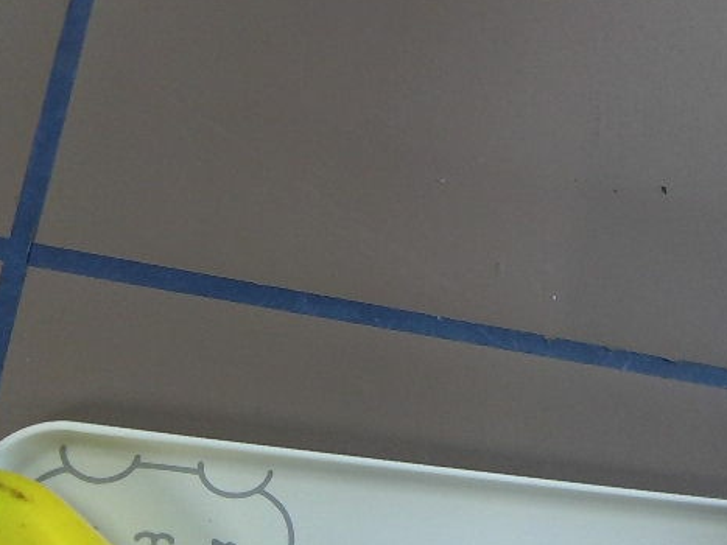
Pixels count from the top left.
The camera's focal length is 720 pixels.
[request] What's the distance to the surface at x=366, y=81 from the camera position? (in centimeters) Number only.
[reply] 33.9
[request] How far is the surface at x=548, y=360 from the surface at x=695, y=441? (in centimeters) Number only.
[reply] 8.4
[request] Compute the depth of the surface at x=238, y=447 in camera coordinates. (in centimeters) Number only.
[reply] 30.7
